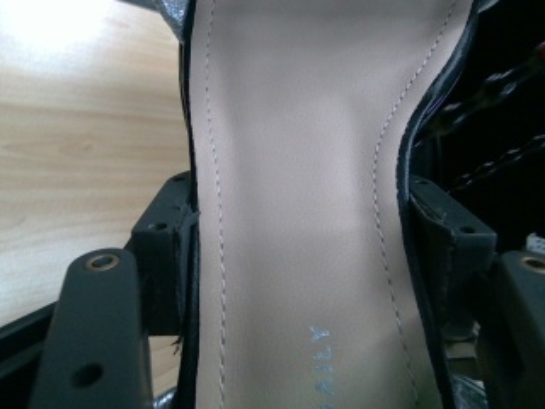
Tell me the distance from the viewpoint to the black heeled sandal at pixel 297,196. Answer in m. 0.090
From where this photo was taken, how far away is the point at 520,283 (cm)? 6.5
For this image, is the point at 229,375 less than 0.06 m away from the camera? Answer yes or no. no
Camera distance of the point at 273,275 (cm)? 8.5
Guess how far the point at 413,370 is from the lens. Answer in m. 0.075
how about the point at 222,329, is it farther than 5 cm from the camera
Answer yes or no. yes
